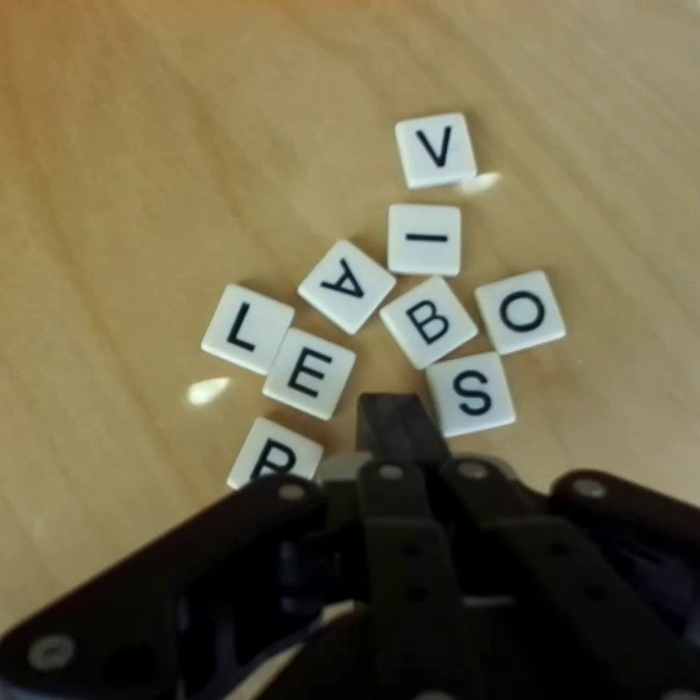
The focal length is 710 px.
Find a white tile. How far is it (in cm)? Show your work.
Pixel: (428, 322)
Opposite edges: (396, 343), (459, 302)
Span in pixels = √((459 − 396)² + (343 − 302)²) = 75 px
Real span ≈ 1.9 cm
Distance = focal length × real span / span in pixels = 710 × 1.9 / 75 = 18.0 cm
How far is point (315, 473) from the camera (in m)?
0.175
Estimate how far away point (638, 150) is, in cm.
19.5
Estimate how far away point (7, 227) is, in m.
0.188
